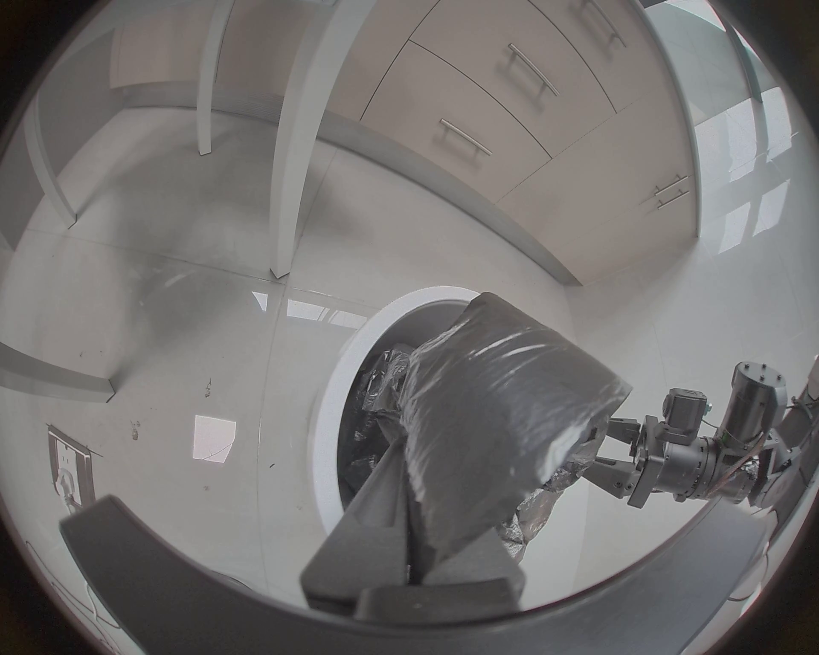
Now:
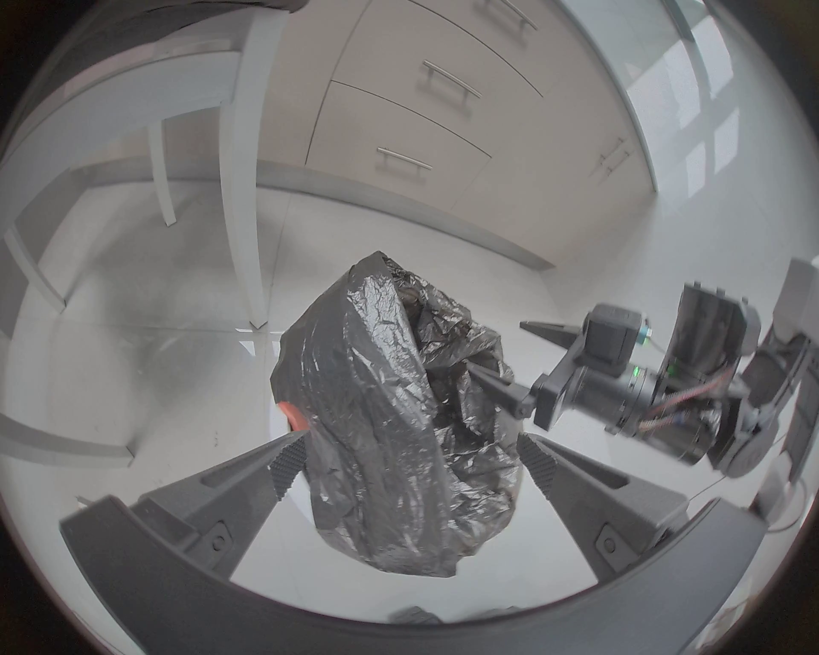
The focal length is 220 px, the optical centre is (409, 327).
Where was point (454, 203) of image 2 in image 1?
[503, 196]
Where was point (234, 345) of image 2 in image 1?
[246, 293]
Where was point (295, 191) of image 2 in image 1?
[342, 147]
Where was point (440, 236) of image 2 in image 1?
[479, 227]
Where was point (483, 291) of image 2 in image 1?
[511, 293]
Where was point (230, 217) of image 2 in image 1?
[282, 139]
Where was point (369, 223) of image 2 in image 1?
[412, 196]
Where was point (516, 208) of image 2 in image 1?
[562, 218]
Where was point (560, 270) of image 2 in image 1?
[586, 291]
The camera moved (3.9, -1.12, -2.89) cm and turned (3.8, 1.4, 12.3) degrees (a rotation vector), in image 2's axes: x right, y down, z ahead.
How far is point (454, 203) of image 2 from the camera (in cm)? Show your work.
Match in image 1: (503, 196)
Lens distortion: too large to triangulate
Depth by eye ~ 63.6 cm
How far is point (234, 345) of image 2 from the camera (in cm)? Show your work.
Match in image 1: (246, 293)
Lens distortion: too large to triangulate
Depth by eye ~ 31.8 cm
